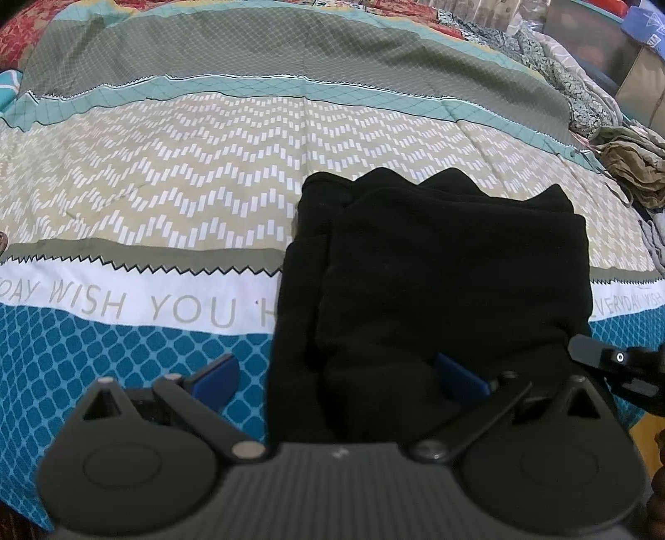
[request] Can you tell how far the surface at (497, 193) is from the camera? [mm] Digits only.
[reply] 284
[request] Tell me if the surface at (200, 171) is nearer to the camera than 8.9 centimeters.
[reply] no
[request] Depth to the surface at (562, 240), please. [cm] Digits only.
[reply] 17.7
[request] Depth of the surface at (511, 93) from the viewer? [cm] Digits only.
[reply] 51.8
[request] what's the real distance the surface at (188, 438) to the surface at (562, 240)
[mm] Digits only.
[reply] 236
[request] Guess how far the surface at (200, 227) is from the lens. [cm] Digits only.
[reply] 18.4
